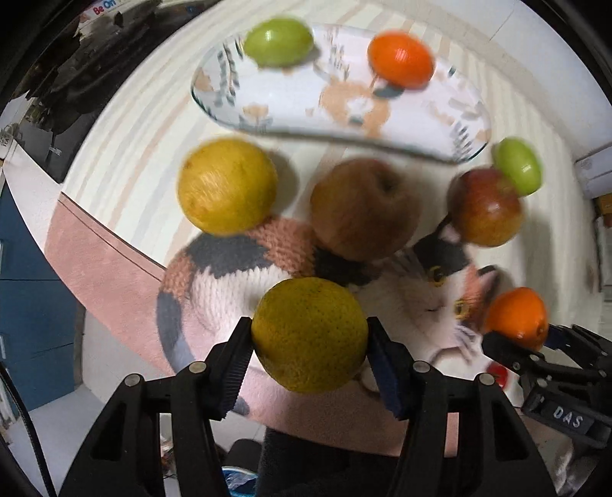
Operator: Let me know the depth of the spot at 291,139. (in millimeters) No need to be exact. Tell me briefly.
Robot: It's roughly 169 mm from the lens.
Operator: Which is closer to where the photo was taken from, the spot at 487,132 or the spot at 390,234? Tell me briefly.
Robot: The spot at 390,234 is in front.
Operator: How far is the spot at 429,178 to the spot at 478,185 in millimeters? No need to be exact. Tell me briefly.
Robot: Straight line: 52 mm.
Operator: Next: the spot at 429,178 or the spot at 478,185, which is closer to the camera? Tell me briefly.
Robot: The spot at 478,185 is the nearer one.
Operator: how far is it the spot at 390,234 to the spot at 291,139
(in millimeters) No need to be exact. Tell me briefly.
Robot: Straight line: 113 mm.
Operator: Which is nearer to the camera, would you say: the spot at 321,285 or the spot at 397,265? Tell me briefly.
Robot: The spot at 321,285 is closer.
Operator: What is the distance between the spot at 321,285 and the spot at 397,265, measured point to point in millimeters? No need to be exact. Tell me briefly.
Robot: 84 mm
